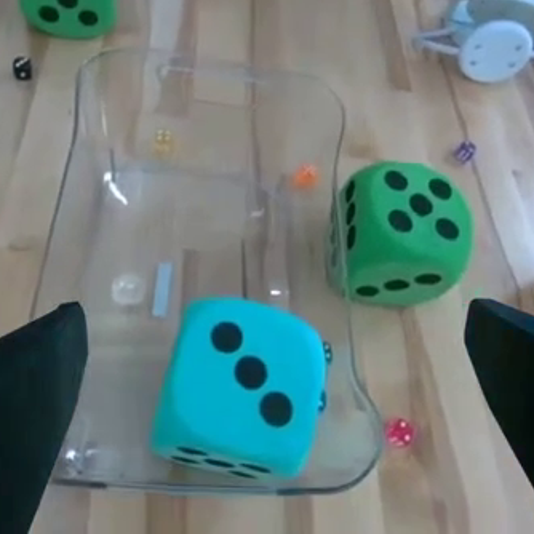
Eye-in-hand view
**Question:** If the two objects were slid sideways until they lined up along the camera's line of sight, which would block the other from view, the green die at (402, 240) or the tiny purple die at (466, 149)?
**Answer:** the green die

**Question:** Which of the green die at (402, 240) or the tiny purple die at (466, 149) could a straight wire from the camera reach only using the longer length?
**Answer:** the tiny purple die

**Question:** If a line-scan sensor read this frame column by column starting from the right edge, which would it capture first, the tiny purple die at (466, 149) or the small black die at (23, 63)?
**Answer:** the tiny purple die

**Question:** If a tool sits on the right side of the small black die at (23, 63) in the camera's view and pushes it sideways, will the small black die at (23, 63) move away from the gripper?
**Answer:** yes

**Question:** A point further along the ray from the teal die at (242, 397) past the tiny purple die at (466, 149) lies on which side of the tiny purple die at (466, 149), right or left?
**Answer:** right

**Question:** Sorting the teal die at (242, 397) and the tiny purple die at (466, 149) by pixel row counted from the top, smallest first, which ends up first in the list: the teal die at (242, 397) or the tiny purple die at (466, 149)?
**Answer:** the tiny purple die

